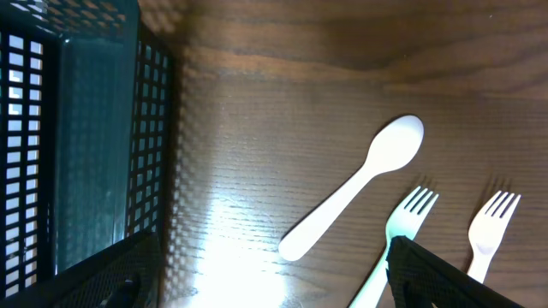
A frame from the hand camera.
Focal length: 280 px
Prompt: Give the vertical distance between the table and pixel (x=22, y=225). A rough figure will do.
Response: 31 millimeters

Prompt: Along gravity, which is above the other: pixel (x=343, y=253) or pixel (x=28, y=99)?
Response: Pixel (x=28, y=99)

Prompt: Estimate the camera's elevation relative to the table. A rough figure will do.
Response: 234 millimeters

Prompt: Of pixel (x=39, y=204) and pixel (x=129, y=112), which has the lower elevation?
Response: Pixel (x=39, y=204)

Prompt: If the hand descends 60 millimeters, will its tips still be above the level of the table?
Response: Yes

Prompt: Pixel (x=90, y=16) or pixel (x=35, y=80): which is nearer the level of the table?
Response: Pixel (x=35, y=80)

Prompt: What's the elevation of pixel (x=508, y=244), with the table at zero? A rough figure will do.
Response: 0 millimeters

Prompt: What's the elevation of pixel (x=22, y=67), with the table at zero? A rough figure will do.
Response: 29 millimeters

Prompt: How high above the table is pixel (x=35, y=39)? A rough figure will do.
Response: 22 millimeters

